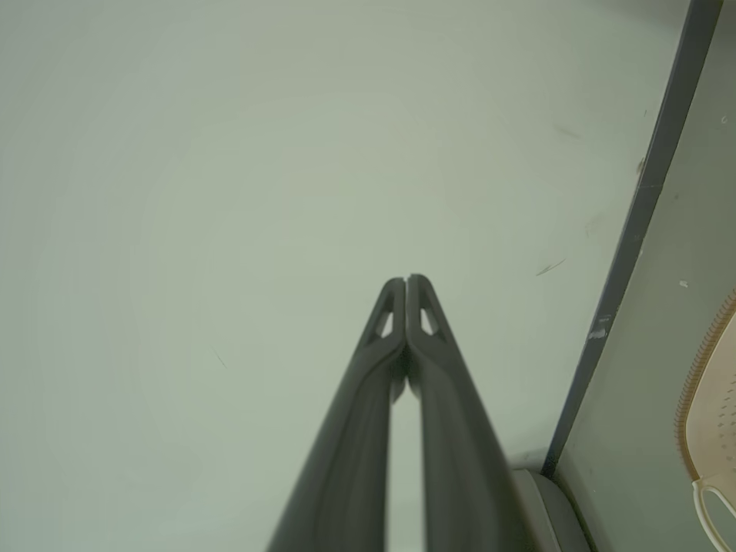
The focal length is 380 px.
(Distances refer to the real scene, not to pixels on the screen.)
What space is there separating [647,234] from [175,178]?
0.732m

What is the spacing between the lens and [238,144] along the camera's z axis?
47.4 cm

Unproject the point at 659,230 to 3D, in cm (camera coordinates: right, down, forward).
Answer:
(47.5, -7.4, 59.0)

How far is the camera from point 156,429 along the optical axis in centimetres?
79.9

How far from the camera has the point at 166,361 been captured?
687 mm

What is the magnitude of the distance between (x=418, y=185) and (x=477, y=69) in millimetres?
162

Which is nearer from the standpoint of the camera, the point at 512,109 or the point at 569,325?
the point at 512,109

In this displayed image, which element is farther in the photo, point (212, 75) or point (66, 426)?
point (66, 426)

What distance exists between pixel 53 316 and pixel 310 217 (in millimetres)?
423

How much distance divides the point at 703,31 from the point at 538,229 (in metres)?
0.319

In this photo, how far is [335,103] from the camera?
0.455 metres

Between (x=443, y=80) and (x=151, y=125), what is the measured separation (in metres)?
0.345

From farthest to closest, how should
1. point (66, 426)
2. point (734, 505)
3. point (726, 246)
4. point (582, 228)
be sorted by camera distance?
point (66, 426)
point (582, 228)
point (726, 246)
point (734, 505)

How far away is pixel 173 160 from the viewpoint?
0.476 m

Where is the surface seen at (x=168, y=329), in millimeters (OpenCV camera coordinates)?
(-330, 90, 648)

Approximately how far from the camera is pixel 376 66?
0.432 metres

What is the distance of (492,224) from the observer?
593 millimetres

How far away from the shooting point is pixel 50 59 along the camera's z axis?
0.390m

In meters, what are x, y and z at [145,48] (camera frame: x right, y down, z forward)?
(-0.231, -0.237, 0.397)

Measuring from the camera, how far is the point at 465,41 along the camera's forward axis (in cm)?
42.3

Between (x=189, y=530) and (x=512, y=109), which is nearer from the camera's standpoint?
(x=512, y=109)

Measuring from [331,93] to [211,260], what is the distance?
0.298 meters

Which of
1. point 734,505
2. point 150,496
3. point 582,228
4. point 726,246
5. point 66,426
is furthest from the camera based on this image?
point 150,496
